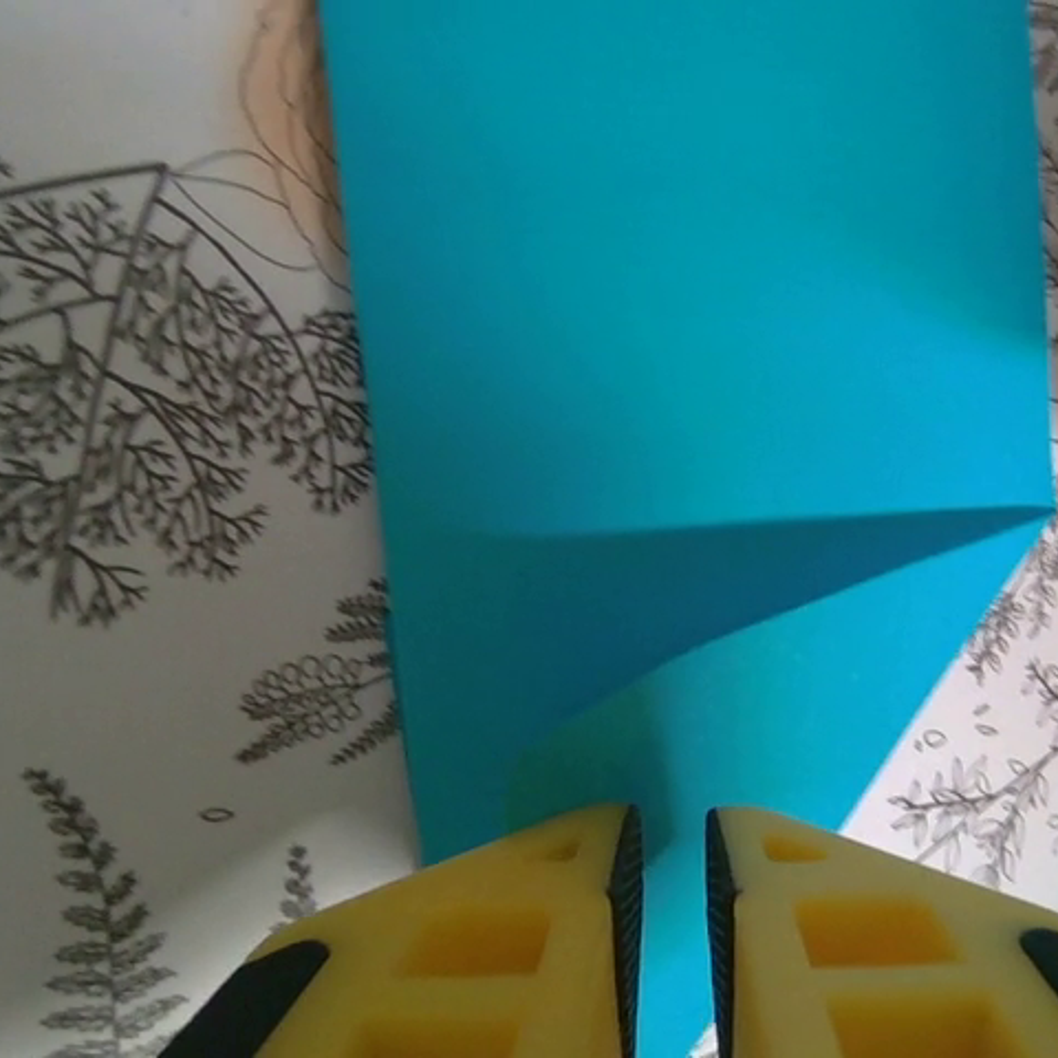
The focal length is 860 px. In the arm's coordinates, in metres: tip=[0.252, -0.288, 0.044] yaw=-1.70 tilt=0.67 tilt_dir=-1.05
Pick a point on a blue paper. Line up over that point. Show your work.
Blue paper: pixel (697, 258)
Going straight down, the gripper lands at: (573, 778)
Offset right in the picture: about 0.020 m
Offset up in the picture: about 0.070 m
Picture right, in the arm's axes = (cos(yaw), sin(yaw)) = (cos(-1.70), sin(-1.70)) = (-0.129, -0.992)
Picture up, in the arm's axes = (-sin(yaw), cos(yaw)) = (0.992, -0.129)
Move = offset right * picture right + offset up * picture up = 0.020 * (-0.129, -0.992) + 0.070 * (0.992, -0.129) = (0.067, -0.029) m
Target = tip + move = (0.252, -0.288) + (0.067, -0.029) = (0.319, -0.317) m
Distance to move = sqrt(0.067^2 + (-0.029)^2) = 0.073 m
Lined up before the move (within 0.02 m)? 0.073 >= 0.02, so no
